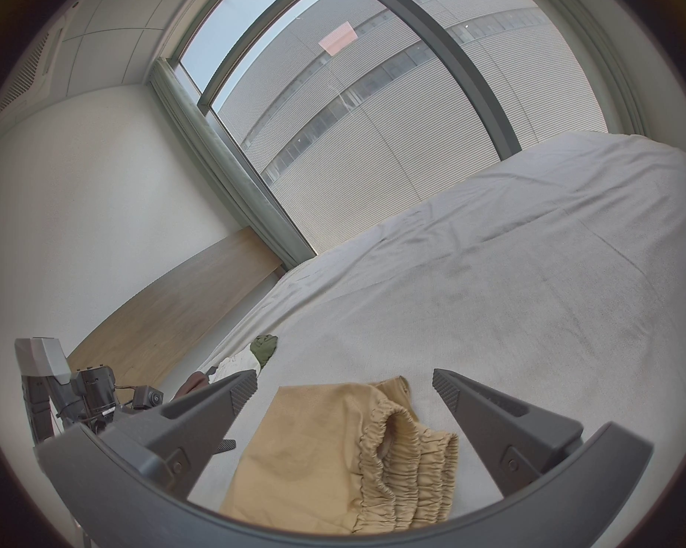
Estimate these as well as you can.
Measured from the camera, the surface at (421, 237) is 0.495 metres away.
The range from the camera to the surface at (209, 331) is 0.882 metres.
The nearer to the camera, of the surface at (375, 363) and the surface at (421, 105), is the surface at (375, 363).
The extra depth of the surface at (305, 206) over the surface at (498, 276) is 1.071 metres.
distance from the surface at (421, 417) to the surface at (375, 363) is roughly 0.101 metres
From where the picture was taken, the surface at (421, 417) is about 0.146 metres away.
Taking depth into account, the surface at (498, 276) and the surface at (305, 206) are 1.264 metres apart.
